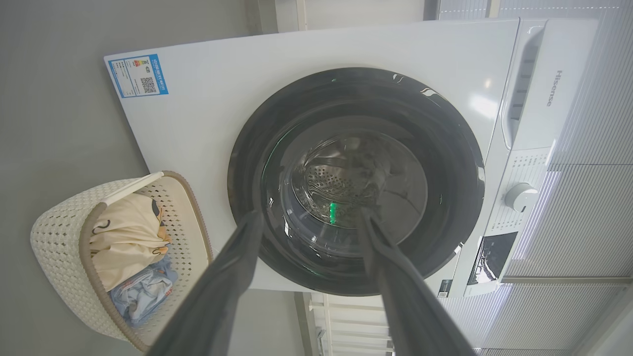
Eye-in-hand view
Operator: How big is the depth gap between point (582, 144) and point (247, 42)? Use cm.
Robot: 91.9 centimeters
Operator: What's the distance from my viewpoint to the control knob at (519, 196)? Use cm.
Robot: 45.0 centimeters
Operator: Which has the larger distance to the camera, point (60, 64) or point (121, 150)?
Robot: Point (121, 150)
